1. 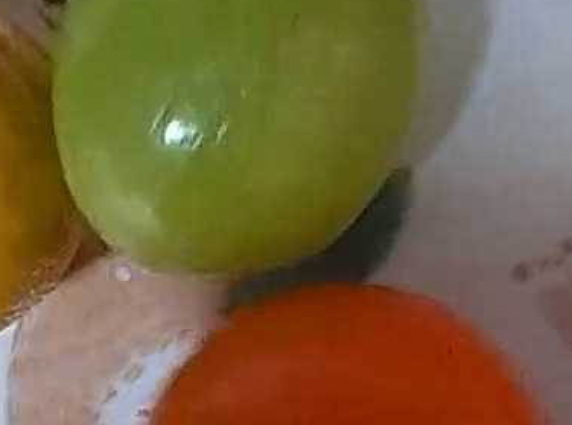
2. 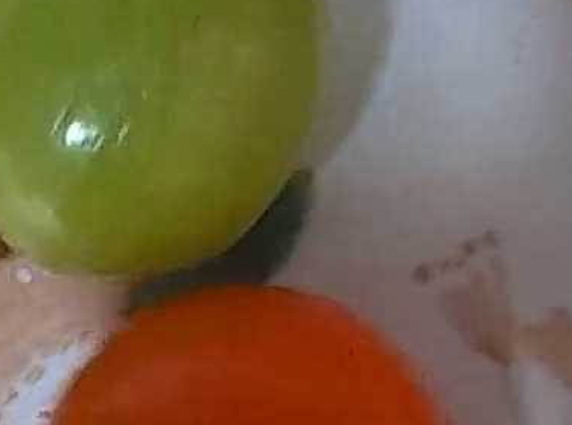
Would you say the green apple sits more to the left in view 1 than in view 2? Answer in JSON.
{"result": "no"}
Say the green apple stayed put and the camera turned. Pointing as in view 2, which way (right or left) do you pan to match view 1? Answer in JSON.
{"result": "left"}
